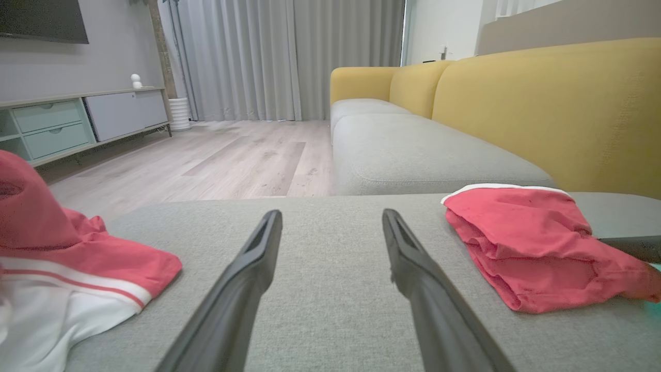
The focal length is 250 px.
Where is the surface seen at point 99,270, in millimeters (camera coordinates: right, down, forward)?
(-218, 69, 229)

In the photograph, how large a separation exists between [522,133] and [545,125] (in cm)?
8.9

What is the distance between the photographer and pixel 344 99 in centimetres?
263.2

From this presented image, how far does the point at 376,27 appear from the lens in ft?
10.636

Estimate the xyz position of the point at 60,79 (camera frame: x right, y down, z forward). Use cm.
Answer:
(-208.9, -90.8, 181.8)

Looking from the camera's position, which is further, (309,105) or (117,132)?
(309,105)

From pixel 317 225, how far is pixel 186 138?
9.173 ft

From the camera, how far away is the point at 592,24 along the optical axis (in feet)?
2.880

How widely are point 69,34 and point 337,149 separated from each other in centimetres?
233.0

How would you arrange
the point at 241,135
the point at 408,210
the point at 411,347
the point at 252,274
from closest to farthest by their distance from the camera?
the point at 252,274 → the point at 411,347 → the point at 408,210 → the point at 241,135

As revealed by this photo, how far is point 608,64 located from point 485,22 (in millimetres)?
1325

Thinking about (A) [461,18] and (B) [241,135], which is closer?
(A) [461,18]

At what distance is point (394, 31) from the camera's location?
10.701 feet

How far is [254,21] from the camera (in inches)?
125.63

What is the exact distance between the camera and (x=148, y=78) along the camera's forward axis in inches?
109.22

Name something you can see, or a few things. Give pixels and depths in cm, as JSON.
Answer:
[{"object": "garment", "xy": [516, 243], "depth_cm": 23.3}, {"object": "yellow backrest", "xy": [542, 104], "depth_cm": 74.7}]

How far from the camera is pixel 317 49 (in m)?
3.335

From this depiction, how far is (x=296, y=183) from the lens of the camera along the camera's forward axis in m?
1.501
